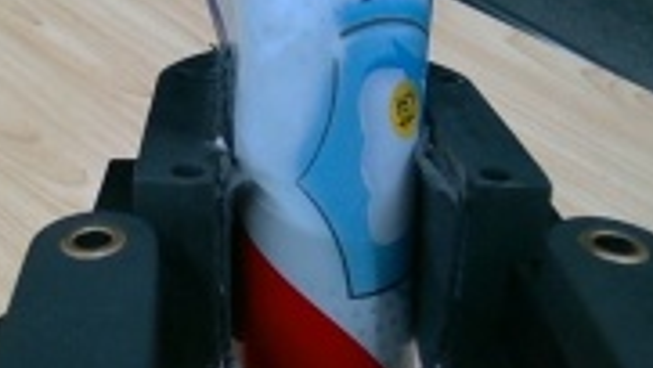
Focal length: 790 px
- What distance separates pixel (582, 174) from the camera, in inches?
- About 15.8in.
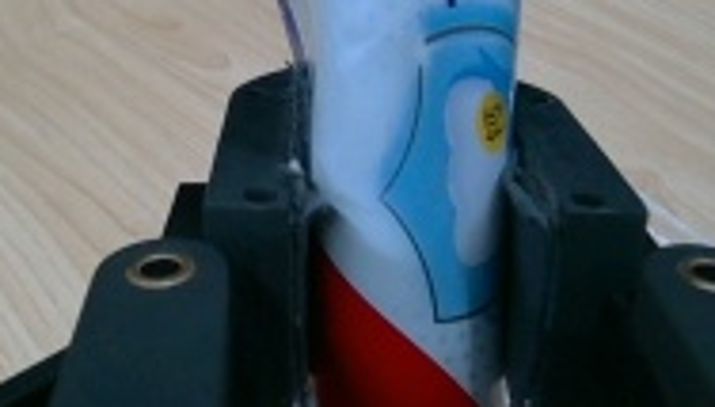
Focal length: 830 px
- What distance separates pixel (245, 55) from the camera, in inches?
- About 16.3in.
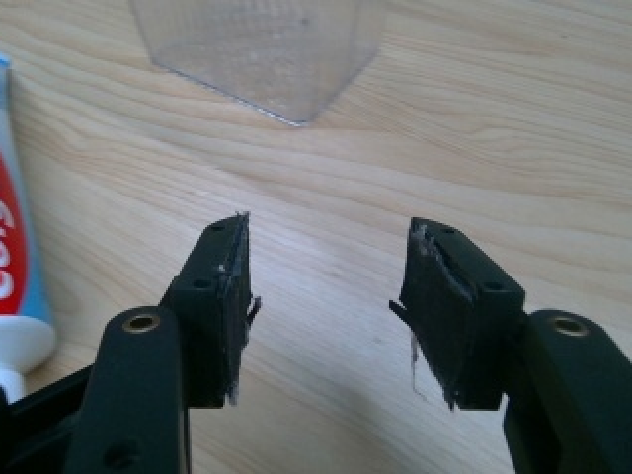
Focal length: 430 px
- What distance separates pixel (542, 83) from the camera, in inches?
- About 8.7in.
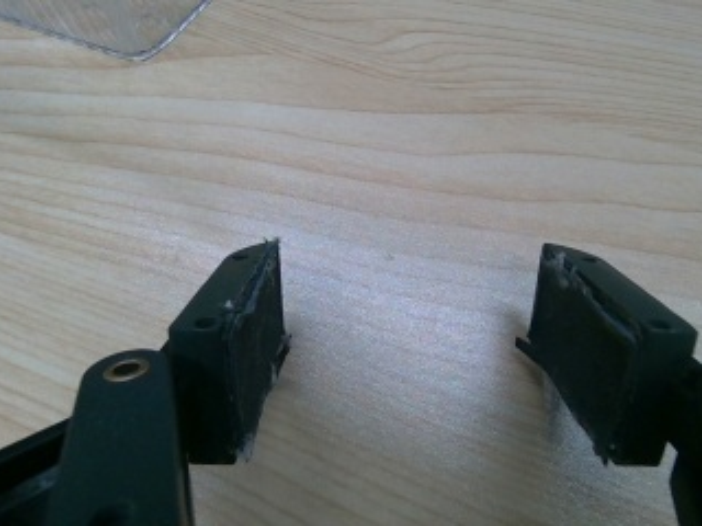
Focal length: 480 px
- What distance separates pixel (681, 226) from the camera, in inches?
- About 4.8in.
